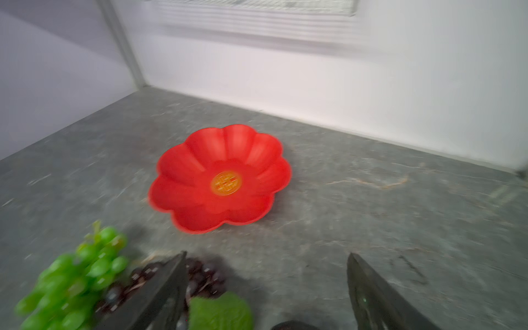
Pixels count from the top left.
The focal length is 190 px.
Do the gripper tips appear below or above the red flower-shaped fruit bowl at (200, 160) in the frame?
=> Below.
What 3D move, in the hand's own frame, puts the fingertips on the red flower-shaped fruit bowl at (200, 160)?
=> 14.1 centimetres left, then 9.9 centimetres down, then 30.2 centimetres forward.
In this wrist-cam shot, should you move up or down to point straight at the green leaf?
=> Down.
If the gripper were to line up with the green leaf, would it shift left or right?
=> Left.
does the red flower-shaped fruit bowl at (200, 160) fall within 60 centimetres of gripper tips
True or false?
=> True.
